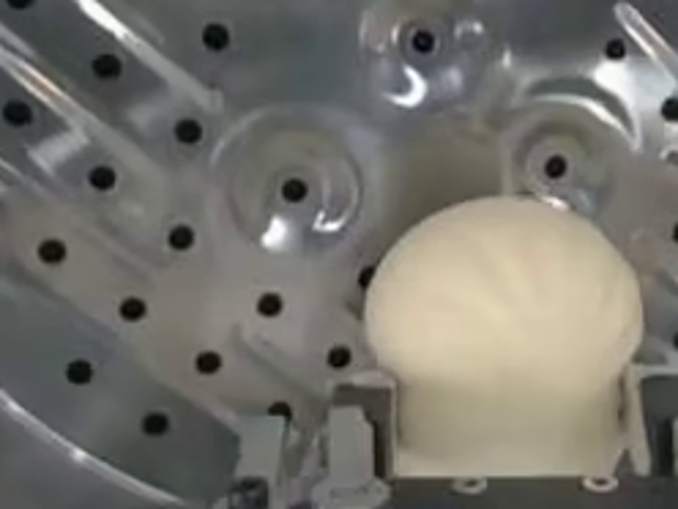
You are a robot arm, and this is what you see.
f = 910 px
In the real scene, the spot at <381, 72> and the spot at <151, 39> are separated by two inches, point to point.
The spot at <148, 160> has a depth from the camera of nine inches.
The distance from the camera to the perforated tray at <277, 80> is nine inches.
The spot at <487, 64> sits nine inches from the camera.
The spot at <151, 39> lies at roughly nine inches from the camera.
